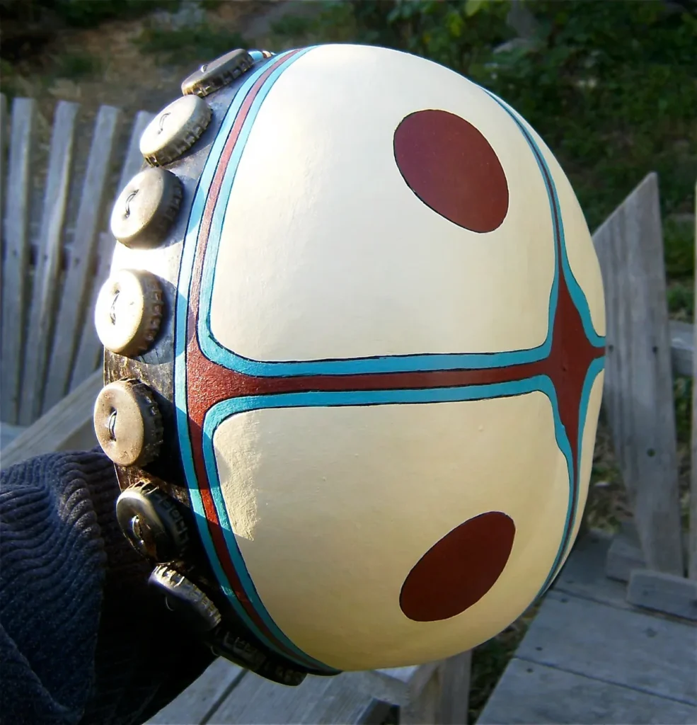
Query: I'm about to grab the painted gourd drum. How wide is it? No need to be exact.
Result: Maybe 9 inches.
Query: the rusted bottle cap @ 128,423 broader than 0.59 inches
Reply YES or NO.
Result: YES
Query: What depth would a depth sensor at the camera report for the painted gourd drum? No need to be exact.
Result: Around 19 inches.
